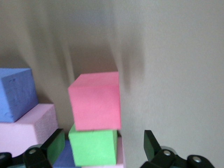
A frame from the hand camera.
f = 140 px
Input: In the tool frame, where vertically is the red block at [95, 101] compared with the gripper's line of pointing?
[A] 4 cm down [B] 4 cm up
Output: B
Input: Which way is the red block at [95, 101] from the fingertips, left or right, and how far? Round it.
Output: 1 cm to the left.
